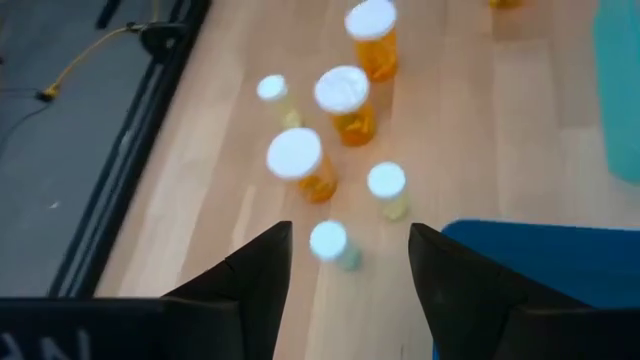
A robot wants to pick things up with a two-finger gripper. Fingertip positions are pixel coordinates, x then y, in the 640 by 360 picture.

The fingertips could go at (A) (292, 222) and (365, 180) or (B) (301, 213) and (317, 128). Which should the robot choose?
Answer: B

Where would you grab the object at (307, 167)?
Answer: [[273, 192], [337, 146]]

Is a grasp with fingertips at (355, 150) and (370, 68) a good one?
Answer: Yes

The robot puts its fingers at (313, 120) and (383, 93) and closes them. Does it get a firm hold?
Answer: Yes

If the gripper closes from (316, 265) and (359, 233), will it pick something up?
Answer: Yes

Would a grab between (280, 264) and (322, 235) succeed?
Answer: No

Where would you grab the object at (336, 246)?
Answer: [[317, 274], [361, 227]]

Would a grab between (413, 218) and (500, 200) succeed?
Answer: No

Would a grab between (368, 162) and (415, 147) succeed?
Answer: No

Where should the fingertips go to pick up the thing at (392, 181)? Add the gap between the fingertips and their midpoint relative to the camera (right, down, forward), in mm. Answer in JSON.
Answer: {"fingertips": [[360, 202], [422, 187]], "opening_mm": 47, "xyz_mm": [51, 9, 243]}

